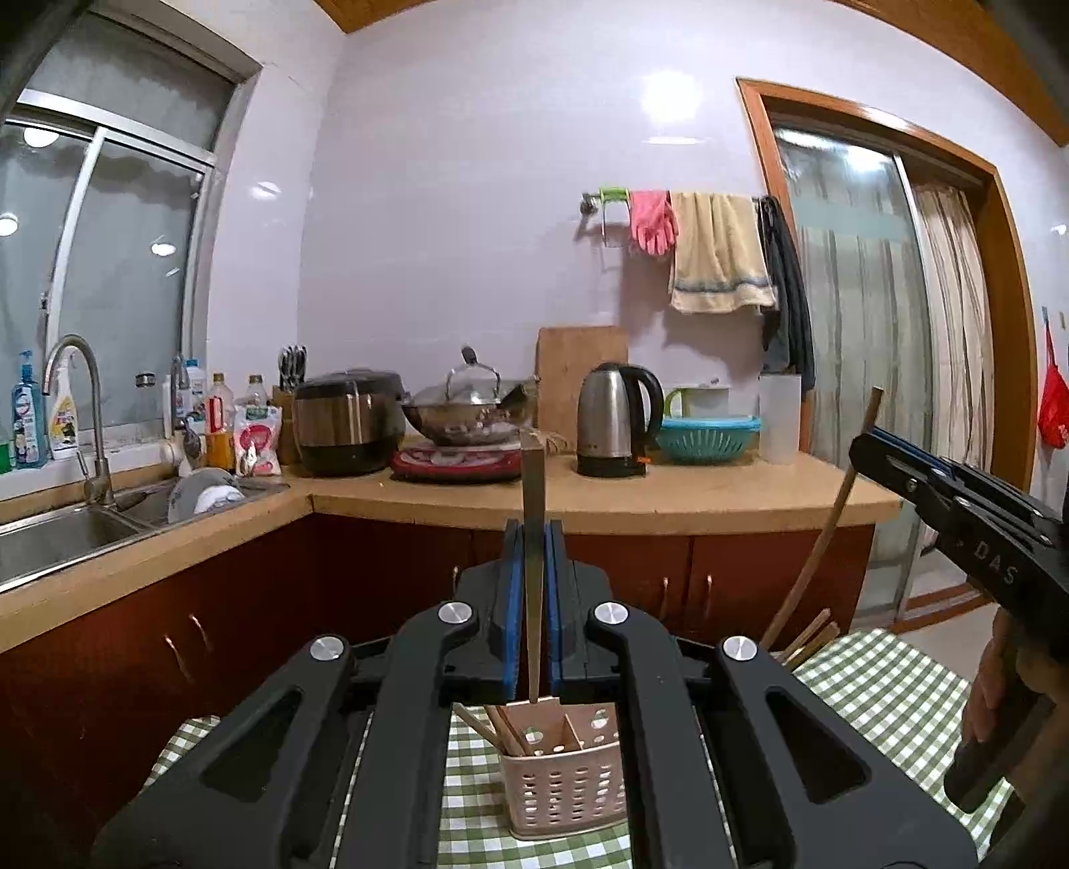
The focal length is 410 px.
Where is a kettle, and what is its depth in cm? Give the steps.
Location: (614, 430)
Opposite edges: (578, 418), (661, 421)
Size in pixels = sqrt((661 - 578)^2 + (421 - 418)^2) = 83 px
Real size ≈ 17.3 cm
Distance = focal length * real size / size in pixels = 410 * 17.3 / 83 = 85.5 cm
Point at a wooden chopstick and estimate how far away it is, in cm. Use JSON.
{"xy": [488, 734], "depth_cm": 20.2}
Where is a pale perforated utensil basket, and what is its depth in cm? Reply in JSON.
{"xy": [540, 783], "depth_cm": 21.7}
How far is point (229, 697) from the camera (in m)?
0.43
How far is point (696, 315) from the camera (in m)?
1.09
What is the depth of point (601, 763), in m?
0.22
